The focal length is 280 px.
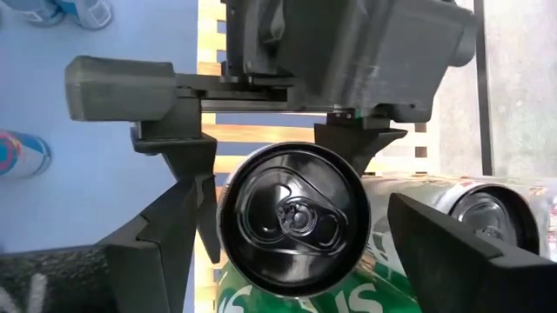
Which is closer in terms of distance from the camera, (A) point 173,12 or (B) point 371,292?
(B) point 371,292

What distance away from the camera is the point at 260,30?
0.127 meters

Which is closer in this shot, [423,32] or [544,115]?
[423,32]

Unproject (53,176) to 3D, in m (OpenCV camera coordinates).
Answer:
(-0.281, 0.022, 0.341)

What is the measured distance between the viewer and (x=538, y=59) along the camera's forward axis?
174.6cm

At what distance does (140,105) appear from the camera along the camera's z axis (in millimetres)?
97

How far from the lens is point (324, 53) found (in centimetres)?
10.0

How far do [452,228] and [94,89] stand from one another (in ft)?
0.370

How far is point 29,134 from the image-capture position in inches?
13.18

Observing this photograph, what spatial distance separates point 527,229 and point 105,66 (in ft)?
0.611

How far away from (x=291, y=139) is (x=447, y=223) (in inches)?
7.57

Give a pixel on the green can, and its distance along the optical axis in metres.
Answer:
(291,216), 0.113 metres

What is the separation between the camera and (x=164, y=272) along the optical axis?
66 mm

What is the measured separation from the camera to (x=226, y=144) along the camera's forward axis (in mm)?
247

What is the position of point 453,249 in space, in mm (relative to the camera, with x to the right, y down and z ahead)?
(43, 23, 69)

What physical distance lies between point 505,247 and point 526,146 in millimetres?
2164

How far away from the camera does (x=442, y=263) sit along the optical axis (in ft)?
0.243

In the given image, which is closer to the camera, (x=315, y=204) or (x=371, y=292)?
(x=315, y=204)
